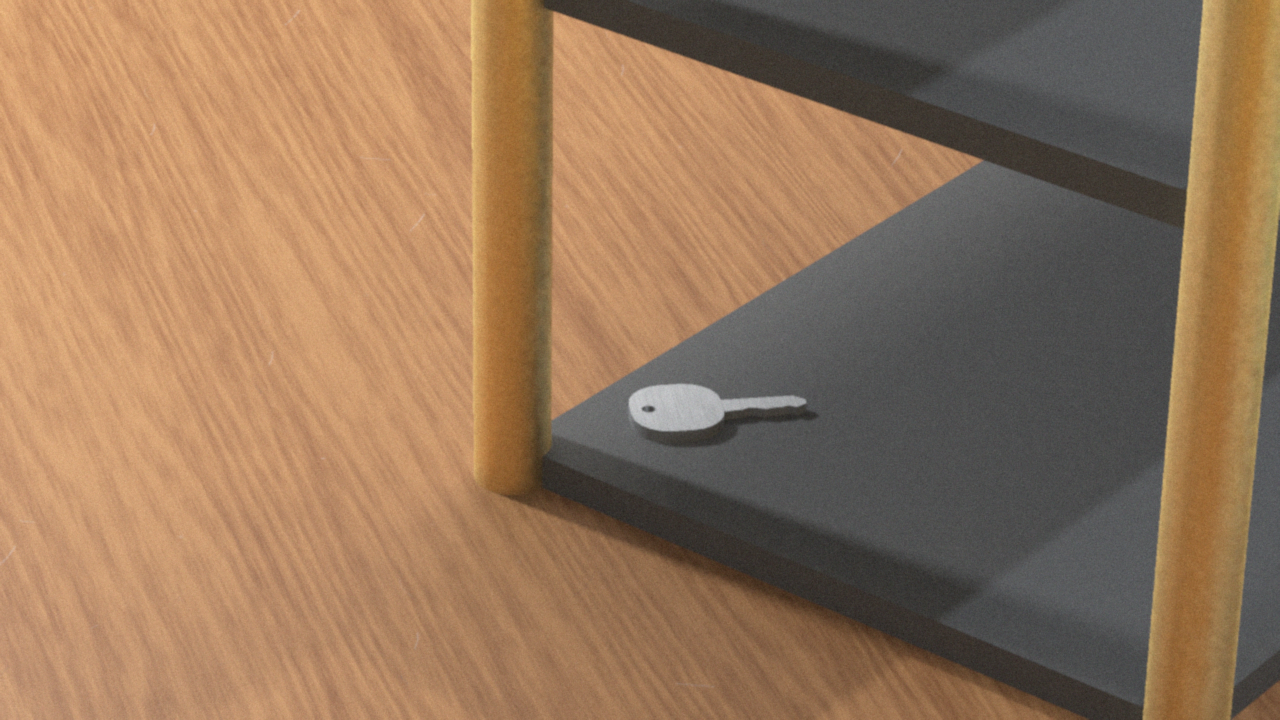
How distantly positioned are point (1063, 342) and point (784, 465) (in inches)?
4.37

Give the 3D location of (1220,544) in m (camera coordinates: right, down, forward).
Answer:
(0.141, 0.045, 1.047)

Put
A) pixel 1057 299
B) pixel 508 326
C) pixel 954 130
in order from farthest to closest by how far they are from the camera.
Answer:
pixel 1057 299 → pixel 508 326 → pixel 954 130

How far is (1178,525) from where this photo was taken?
104.8cm

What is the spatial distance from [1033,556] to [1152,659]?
0.09 meters

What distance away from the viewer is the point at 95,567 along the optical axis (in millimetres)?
1163

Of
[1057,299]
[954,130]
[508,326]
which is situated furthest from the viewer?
[1057,299]

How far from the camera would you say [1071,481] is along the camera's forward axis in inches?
46.85

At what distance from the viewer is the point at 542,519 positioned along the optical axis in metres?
1.19

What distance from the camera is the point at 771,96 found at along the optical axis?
142.6 cm

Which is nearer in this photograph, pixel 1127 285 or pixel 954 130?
pixel 954 130

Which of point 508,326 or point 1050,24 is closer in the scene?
point 1050,24

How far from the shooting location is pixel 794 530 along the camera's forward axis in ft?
3.82

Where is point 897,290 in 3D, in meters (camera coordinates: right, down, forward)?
(0.077, -0.021, 1.287)

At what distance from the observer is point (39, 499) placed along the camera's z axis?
1194 millimetres

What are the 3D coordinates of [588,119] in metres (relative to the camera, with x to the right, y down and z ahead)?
(-0.017, -0.079, 1.409)

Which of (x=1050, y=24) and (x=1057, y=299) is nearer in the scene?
(x=1050, y=24)

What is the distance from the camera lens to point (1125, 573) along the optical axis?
114.8 centimetres

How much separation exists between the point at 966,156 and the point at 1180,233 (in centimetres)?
9.5

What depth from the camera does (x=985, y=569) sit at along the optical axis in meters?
1.15

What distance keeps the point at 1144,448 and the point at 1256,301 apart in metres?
0.19

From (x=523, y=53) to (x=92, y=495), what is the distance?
0.18m
